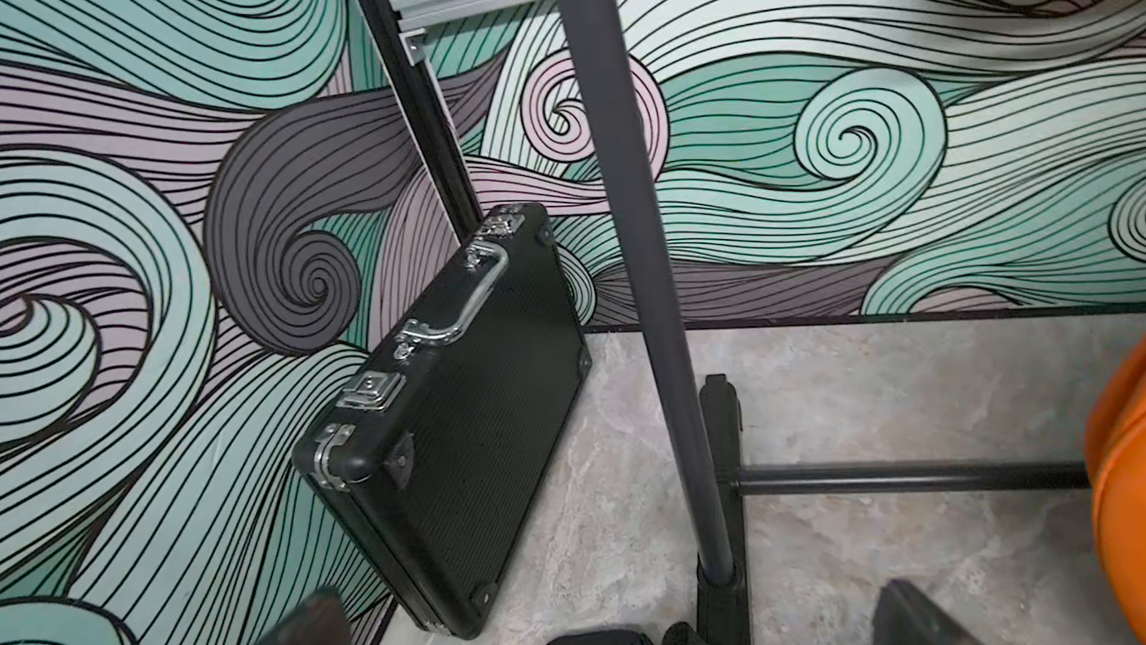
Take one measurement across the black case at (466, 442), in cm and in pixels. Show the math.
Physical size ≈ 28.3 cm
Edge pixels: (368, 559), (575, 313)
Size in pixels = √((575 − 368)² + (559 − 313)²) = 322 px
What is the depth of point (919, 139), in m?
0.54
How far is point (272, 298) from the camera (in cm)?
44.5
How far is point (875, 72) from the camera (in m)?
0.52
